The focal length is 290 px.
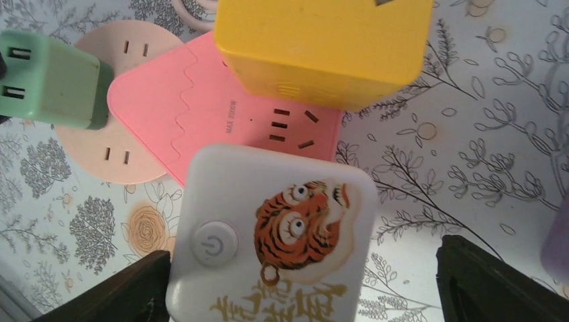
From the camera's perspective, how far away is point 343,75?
80 mm

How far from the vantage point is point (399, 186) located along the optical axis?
0.500 feet

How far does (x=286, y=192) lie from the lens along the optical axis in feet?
0.261

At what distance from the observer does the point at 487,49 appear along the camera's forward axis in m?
0.140

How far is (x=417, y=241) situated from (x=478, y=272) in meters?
0.080

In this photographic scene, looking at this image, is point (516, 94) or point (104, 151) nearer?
point (516, 94)

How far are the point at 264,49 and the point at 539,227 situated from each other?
14.4 cm

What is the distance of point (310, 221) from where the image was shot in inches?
3.09

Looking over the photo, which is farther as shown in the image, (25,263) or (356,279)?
(25,263)

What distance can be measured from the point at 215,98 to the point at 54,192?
8.70 inches

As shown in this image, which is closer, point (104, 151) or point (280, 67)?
point (280, 67)

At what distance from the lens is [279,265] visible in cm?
7.8

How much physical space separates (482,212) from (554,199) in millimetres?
29

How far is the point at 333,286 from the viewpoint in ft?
0.256

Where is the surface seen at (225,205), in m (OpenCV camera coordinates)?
(-0.017, 0.012, 0.080)

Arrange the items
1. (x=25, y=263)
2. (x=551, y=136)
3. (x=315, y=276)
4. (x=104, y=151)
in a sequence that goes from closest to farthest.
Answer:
(x=315, y=276) → (x=551, y=136) → (x=104, y=151) → (x=25, y=263)

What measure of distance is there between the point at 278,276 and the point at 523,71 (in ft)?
0.483

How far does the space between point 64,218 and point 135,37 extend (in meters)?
0.183

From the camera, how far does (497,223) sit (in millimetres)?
135

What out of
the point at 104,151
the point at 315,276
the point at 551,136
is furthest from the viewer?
the point at 104,151

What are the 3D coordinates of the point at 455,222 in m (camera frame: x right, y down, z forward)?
(0.084, 0.029, 0.142)

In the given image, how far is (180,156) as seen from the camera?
140 mm

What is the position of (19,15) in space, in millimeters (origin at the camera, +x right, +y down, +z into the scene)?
(-271, -151, 292)
